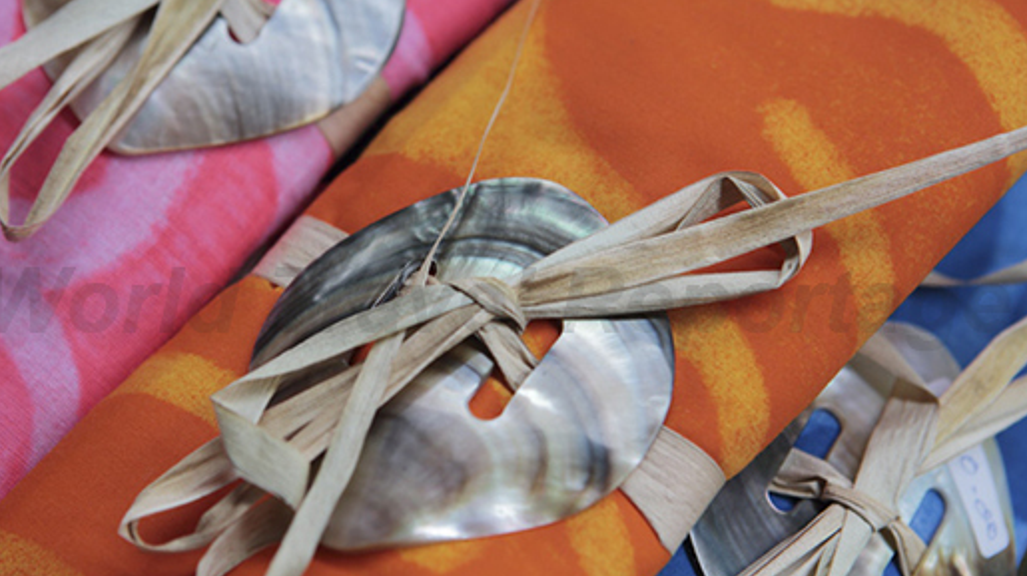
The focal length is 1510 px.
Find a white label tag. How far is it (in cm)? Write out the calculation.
Position in the image: (982, 501)
Endpoints: (966, 453), (998, 553)
Size in pixels = √((998 - 966)² + (553 - 453)²) = 105 px
Actual size ≈ 2.4 cm
Distance from the camera = focal length · actual size / size in pixels = 1510 · 2.4 / 105 = 34.5 cm
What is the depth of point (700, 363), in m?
0.297
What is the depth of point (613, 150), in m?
0.321
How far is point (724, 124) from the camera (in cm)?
32.4
